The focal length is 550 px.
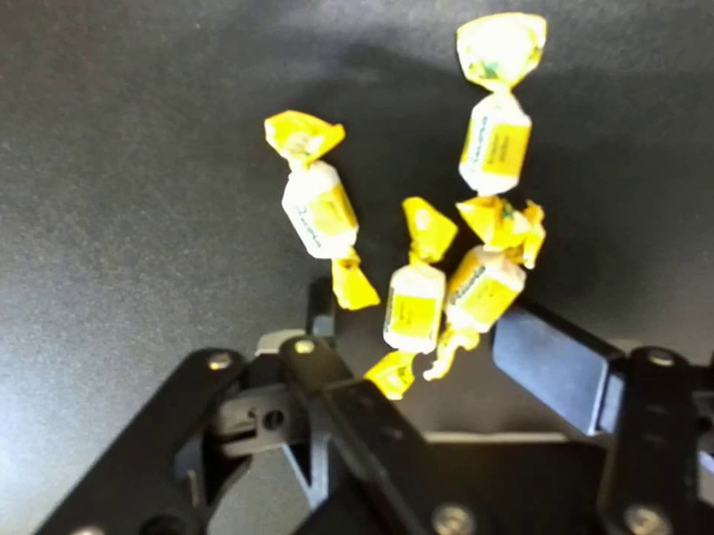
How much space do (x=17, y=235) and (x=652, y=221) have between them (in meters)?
0.19

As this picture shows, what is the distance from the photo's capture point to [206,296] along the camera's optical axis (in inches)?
6.71

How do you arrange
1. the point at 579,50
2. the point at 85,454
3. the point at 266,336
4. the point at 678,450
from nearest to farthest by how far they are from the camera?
the point at 678,450, the point at 579,50, the point at 266,336, the point at 85,454

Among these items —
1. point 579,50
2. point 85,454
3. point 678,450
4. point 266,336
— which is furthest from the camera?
point 85,454

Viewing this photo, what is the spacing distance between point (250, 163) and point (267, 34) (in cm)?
3.5

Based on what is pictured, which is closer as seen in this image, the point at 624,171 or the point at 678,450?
the point at 678,450

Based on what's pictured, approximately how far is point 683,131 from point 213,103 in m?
0.12

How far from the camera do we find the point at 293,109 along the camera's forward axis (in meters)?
0.15

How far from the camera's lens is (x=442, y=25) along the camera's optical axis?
0.14 metres

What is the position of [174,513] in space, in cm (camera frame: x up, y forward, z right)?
(-3.6, 7.9, -2.7)

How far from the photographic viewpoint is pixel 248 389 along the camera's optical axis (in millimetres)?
113

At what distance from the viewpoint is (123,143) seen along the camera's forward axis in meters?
0.16

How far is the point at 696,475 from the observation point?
81 millimetres

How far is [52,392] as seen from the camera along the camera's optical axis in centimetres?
18.8

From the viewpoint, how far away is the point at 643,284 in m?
0.16

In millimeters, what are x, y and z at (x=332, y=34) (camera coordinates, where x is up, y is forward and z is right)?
(61, 143, -6)

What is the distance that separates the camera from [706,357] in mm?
163

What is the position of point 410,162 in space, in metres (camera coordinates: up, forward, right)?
(0.029, 0.151, 0.015)

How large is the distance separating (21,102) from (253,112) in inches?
2.76

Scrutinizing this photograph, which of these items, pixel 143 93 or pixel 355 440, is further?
pixel 143 93

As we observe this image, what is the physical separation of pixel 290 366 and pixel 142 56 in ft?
0.32

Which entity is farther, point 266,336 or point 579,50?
point 266,336

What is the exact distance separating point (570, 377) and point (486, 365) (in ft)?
0.19
